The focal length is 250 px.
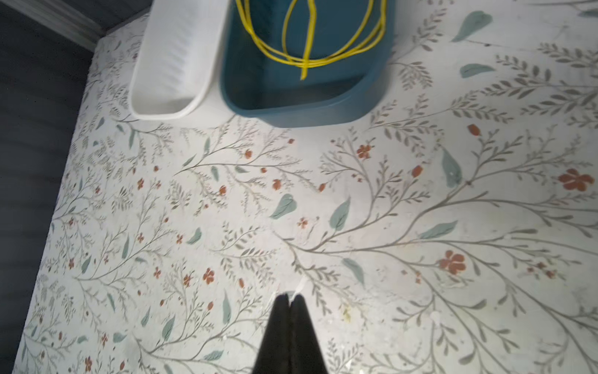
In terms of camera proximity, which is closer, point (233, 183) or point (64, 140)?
point (233, 183)

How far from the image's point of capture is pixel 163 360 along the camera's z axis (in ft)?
0.996

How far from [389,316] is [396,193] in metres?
0.092

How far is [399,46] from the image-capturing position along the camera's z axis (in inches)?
9.14

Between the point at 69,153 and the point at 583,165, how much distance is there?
2.522 feet

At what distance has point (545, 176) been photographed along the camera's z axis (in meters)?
0.175

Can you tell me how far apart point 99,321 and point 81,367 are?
67mm

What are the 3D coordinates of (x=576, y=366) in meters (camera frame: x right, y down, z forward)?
(0.162, 0.097, 0.159)

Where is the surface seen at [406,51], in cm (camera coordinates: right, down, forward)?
(10.1, -11.9, 22.8)

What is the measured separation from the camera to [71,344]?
0.393 metres

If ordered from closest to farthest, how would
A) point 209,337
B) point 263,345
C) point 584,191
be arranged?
1. point 263,345
2. point 584,191
3. point 209,337

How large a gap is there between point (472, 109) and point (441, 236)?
0.320ft

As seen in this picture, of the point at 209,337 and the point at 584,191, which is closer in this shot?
the point at 584,191

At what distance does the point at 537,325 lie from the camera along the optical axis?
0.168 meters

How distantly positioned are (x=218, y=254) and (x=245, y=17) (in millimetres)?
252

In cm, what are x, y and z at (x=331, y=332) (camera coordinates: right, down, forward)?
(2.7, 11.5, 22.3)

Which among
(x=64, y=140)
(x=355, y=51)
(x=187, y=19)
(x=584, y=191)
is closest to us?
(x=584, y=191)

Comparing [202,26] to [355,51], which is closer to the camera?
[355,51]

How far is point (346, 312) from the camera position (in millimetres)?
220

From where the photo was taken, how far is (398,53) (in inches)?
9.12

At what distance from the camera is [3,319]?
1.602 feet

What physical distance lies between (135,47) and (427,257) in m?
0.588

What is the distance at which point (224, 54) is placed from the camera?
0.795ft
